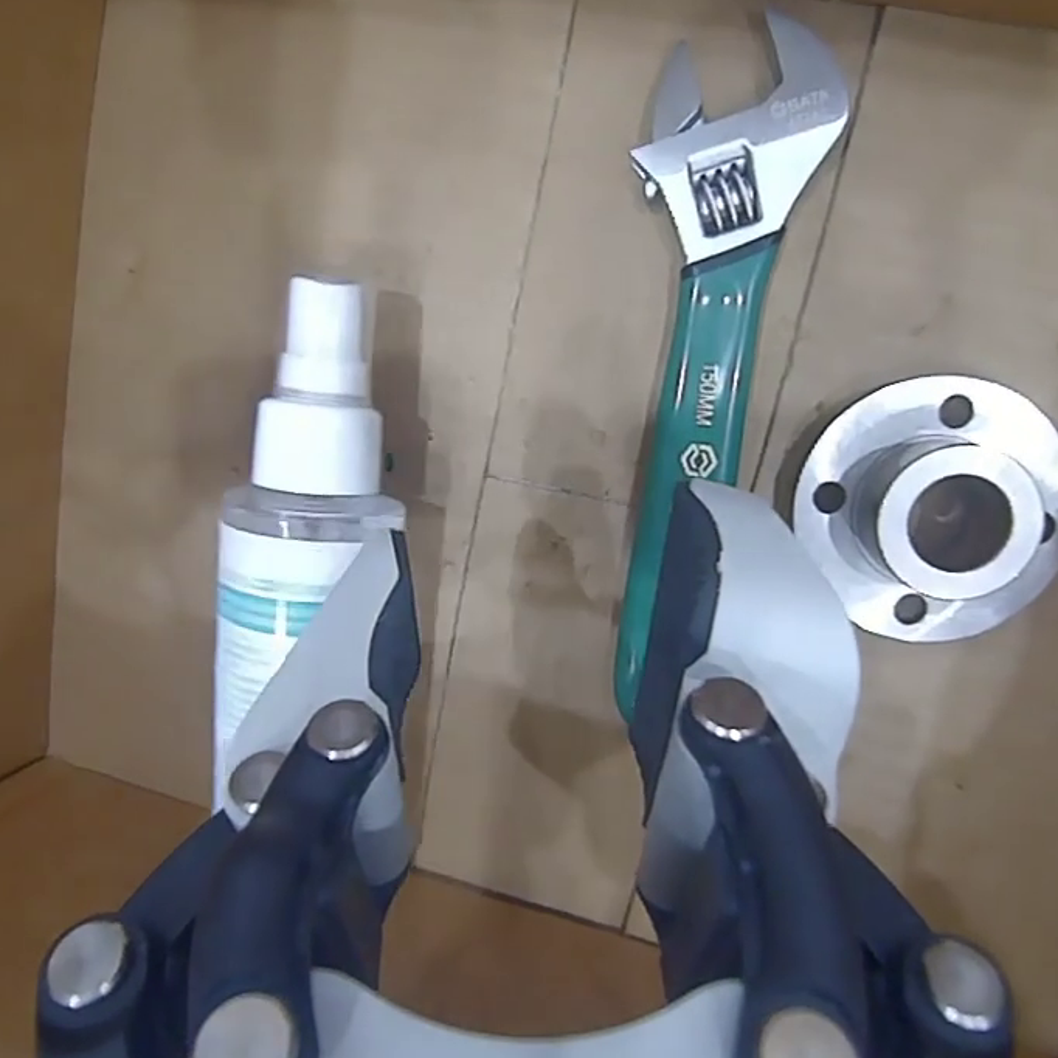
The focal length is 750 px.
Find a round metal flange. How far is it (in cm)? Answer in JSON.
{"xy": [933, 511], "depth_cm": 14.6}
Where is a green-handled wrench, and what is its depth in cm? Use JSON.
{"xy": [732, 176], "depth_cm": 15.1}
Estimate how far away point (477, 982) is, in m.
0.17
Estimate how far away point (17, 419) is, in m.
0.18
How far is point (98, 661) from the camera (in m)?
0.20
